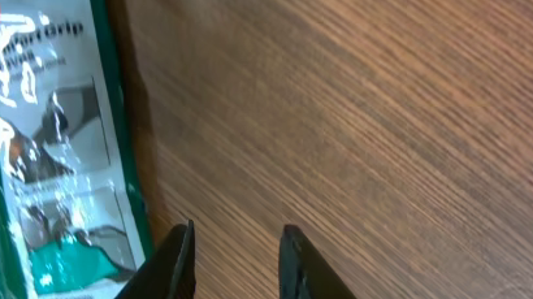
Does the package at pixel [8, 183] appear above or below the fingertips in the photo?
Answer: Above
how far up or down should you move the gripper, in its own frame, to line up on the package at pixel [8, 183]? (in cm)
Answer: Down by 4.3 centimeters
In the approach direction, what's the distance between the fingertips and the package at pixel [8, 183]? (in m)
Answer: ~0.078 meters
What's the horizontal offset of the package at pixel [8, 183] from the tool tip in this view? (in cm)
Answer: Left by 10.0 centimeters
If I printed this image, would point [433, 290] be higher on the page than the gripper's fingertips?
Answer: No
